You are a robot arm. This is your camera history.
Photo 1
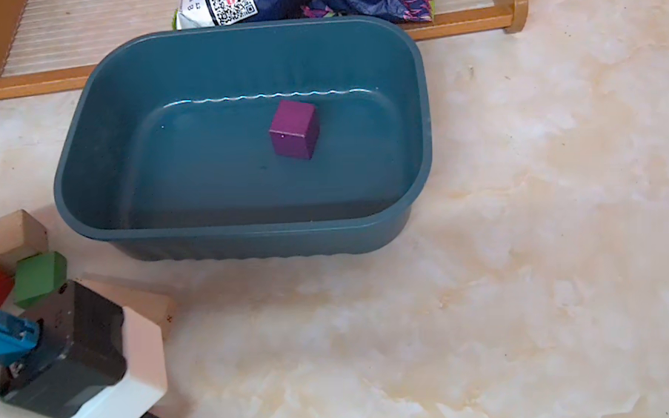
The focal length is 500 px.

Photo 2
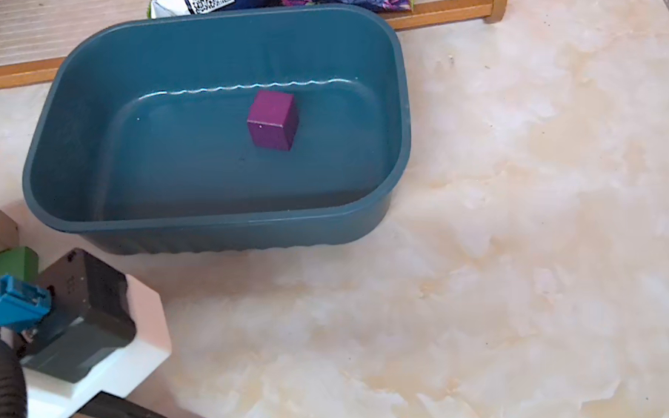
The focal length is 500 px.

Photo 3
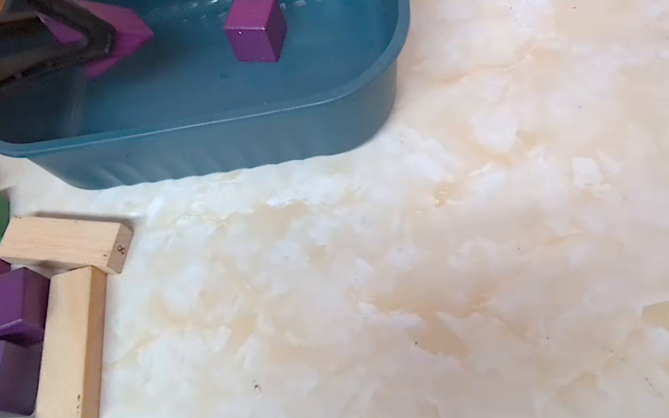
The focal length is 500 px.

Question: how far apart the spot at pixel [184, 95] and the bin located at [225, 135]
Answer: 3.8 inches

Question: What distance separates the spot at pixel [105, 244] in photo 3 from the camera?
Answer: 10.9 inches

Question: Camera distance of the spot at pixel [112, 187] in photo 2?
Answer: 14.8 inches

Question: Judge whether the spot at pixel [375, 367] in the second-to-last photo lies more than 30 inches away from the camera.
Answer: nope

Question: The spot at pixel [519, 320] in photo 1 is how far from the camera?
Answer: 12.5 inches

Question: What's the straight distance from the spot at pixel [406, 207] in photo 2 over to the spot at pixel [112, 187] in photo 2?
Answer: 8.7 inches

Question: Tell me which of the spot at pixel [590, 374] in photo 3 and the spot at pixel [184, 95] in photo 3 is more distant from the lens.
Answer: the spot at pixel [184, 95] in photo 3

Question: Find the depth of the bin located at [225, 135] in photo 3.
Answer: 10.0 inches

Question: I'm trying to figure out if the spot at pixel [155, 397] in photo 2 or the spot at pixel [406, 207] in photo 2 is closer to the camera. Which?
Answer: the spot at pixel [155, 397] in photo 2

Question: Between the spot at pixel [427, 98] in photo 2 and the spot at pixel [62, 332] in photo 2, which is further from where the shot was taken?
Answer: the spot at pixel [427, 98] in photo 2

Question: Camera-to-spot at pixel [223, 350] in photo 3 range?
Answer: 10.0 inches

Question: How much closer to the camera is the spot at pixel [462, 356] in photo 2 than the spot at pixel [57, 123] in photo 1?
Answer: 5.1 inches

